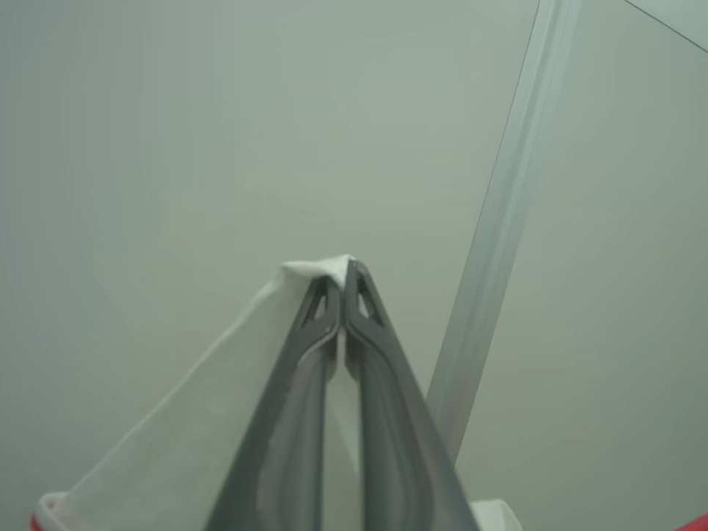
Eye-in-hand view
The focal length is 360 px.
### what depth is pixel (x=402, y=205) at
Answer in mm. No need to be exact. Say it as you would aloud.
four hundred fifty millimetres

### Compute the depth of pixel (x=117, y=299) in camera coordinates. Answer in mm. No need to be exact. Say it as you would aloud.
three hundred twenty-eight millimetres

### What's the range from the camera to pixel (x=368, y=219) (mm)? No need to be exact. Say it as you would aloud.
four hundred thirty-four millimetres

